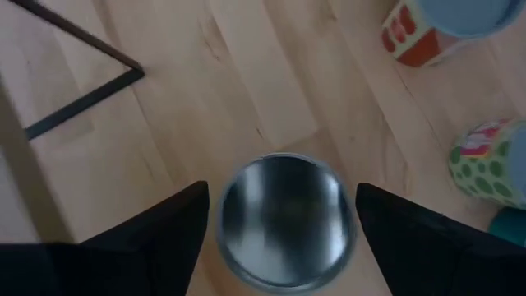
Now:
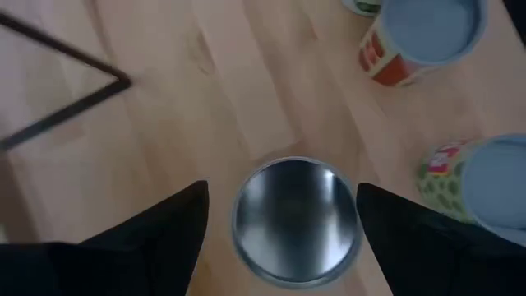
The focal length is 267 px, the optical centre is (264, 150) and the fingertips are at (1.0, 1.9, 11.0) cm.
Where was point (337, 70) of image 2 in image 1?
[359, 52]
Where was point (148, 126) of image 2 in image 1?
[161, 118]
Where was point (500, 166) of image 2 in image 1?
out of view
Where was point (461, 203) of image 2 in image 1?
[507, 184]
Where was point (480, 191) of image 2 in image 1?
out of view
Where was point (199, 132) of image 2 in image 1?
[213, 123]
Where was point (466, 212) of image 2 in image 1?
[513, 193]
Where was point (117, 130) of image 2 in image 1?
[130, 123]
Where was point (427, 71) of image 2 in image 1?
[460, 47]
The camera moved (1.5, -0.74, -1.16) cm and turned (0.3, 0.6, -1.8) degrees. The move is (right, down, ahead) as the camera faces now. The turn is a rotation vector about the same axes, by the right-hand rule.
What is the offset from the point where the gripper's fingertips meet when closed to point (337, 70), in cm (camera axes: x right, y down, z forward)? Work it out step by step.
In image 1: (359, 52)
Lens distortion: small
Corrected for the turn = (359, 52) rotated by (-0.3, -0.6, 1.8) degrees = (359, 57)
Parallax in x = 359 - 337 = 22 px
Pixels from centre = 359 - 264 = 95 px
Depth = (focal length * move right - pixels from centre * move ahead) / parallax = (267 * 1.5 - 95 * (-1.16)) / 22 = (400.5 - (-110.2)) / 22 = 510.7 / 22 = 23.2 cm
Right of the camera = (x - centre x) * depth / focal length = (337 - 264) * 23.2 / 267 = 6.3 cm
Down from the camera = (y - centre y) * depth / focal length = (70 - 150) * 23.2 / 267 = -7.0 cm
From the fingertips = (right, down, depth) - fingertips = (6.3, -7.0, 23.2) - (1.0, 1.9, 11.0) = (5.3, -8.9, 12.2) cm
Between the fingers? no
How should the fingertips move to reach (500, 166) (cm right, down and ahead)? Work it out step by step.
In image 1: out of view, so can't triangulate
Estimated depth ~ 16.7 cm
Right of the camera = (x - centre x) * depth / focal length = (500 - 264) * 16.7 / 267 = 14.8 cm
Down from the camera = (y - centre y) * depth / focal length = (166 - 150) * 16.7 / 267 = 1.0 cm
From the fingertips = (right, down, depth) - fingertips = (14.8, 1.0, 16.7) - (1.0, 1.9, 11.0) = (13.8, -0.9, 5.7) cm
Between the fingers? no
